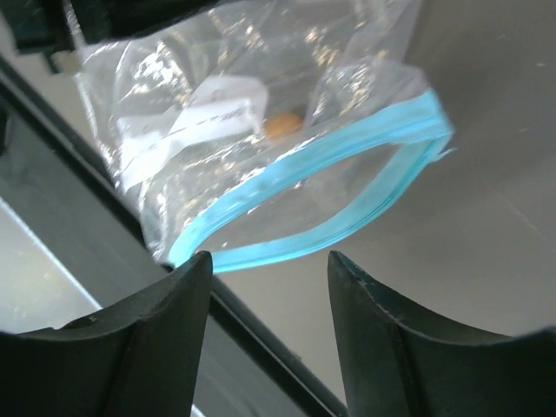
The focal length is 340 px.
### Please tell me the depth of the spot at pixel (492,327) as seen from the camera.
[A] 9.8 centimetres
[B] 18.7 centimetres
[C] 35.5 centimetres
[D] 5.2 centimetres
[B]

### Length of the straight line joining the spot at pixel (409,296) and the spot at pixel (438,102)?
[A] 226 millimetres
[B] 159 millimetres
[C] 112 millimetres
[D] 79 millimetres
[C]

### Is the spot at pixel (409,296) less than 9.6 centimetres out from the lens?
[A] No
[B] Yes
[A]

